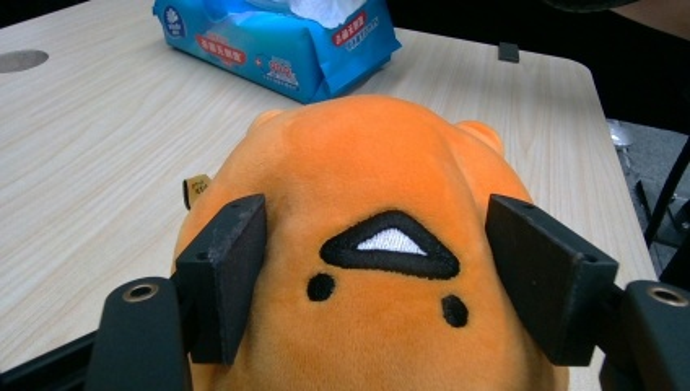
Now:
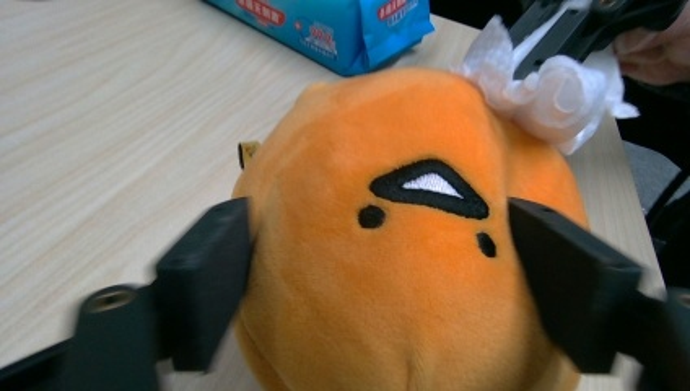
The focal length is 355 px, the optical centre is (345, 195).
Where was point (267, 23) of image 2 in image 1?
[231, 63]
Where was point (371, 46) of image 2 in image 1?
[330, 73]
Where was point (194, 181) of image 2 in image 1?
[149, 233]
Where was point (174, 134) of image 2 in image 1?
[135, 186]
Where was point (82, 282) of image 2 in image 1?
[25, 353]
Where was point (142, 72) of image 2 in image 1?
[109, 127]
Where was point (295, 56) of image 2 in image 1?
[261, 91]
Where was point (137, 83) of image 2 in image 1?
[103, 139]
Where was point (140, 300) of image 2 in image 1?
on the gripper
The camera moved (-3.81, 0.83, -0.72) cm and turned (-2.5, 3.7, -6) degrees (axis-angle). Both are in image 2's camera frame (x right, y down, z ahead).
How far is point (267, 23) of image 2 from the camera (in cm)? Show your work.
Same point in image 1: (231, 63)
Lens distortion: small
Without the rotation = (231, 63) rotated by (2.5, -3.7, 6) degrees = (219, 29)
Disparity in x = 219 − 267 = -48 px
Pixels from centre = 219 − 345 = -126 px
Depth = (focal length × move right − pixels from centre × move ahead) / disparity = (355 × (-3.81) − (-126) × (-0.72)) / (-48) = (-1352.55 − 90.72) / (-48) = -1443.27 / (-48) = 30.1 cm
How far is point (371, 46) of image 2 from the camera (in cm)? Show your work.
Same point in image 1: (330, 73)
Lens distortion: small
Without the rotation = (330, 73) rotated by (2.5, -3.7, 6) degrees = (320, 53)
Disparity in x = 320 − 371 = -51 px
Pixels from centre = 320 − 345 = -25 px
Depth = (focal length × move right − pixels from centre × move ahead) / disparity = (355 × (-3.81) − (-25) × (-0.72)) / (-51) = (-1352.55 − 18) / (-51) = -1370.55 / (-51) = 26.9 cm
